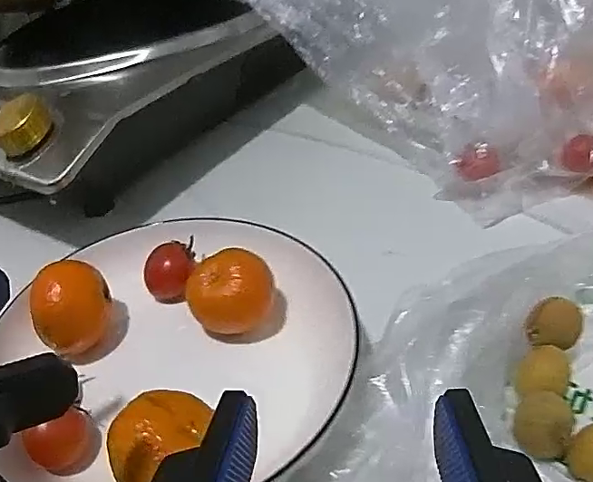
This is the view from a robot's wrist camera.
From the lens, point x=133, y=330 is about 27.3 centimeters away.
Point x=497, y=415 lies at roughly 20.6 centimeters from the camera.
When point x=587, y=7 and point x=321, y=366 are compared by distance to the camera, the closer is point x=321, y=366.
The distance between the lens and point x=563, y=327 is 22.2 centimeters.
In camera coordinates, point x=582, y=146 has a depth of 33.3 centimeters.
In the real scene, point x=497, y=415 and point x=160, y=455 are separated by 13.0 centimeters, point to point.
